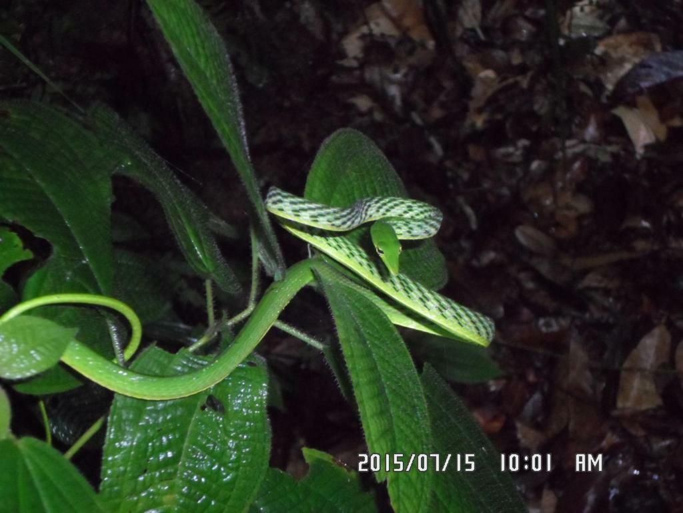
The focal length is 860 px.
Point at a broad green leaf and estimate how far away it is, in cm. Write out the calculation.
Pixel: (168, 196)
Edge pixels: (98, 105), (237, 292)
Size in the image = sqrt((237 - 98)^2 + (292 - 105)^2) = 233 px
Actual size ≈ 15.0 cm
Depth = focal length * actual size / size in the image = 860 * 15.0 / 233 = 55.4 cm
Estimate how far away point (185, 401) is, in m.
0.528
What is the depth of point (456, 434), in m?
0.578
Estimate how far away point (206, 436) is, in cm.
52.3
